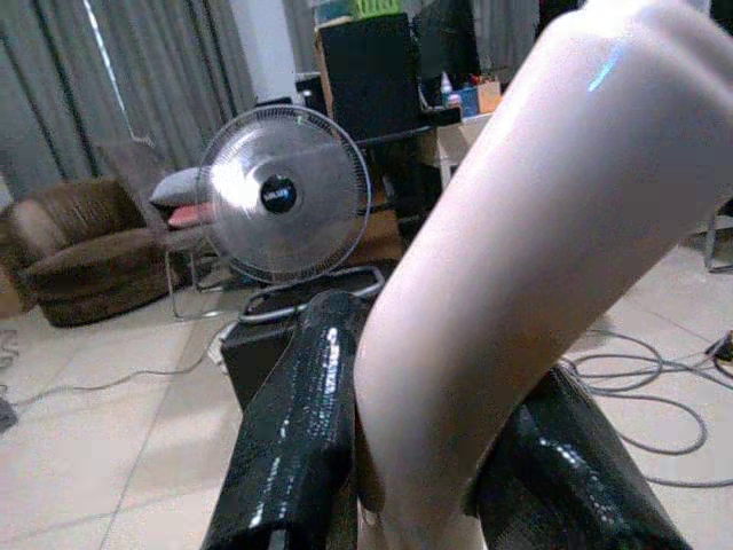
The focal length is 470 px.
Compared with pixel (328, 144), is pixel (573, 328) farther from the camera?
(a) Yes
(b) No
b
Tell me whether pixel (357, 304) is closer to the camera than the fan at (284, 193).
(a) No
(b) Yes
b
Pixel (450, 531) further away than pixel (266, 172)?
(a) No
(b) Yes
a
